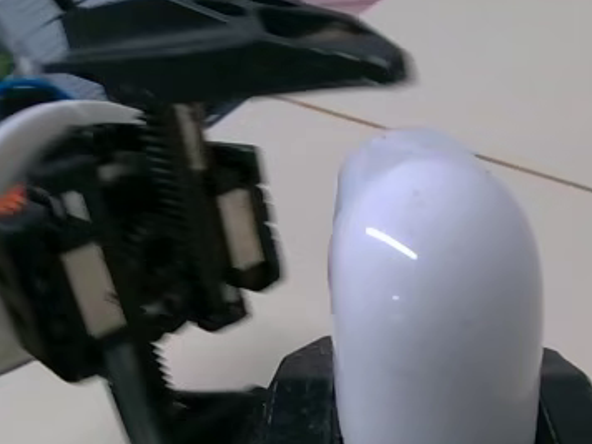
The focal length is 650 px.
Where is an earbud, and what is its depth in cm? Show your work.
Location: (434, 263)
Endpoints: (335, 367), (539, 367)
Apparent span = 539 - 335 = 204 px
Physical span: about 2.0 cm
Depth = focal length * physical span / apparent span = 650 * 2.0 / 204 = 6.4 cm
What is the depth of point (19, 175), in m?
0.143
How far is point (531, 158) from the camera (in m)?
0.386
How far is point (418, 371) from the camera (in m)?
0.061
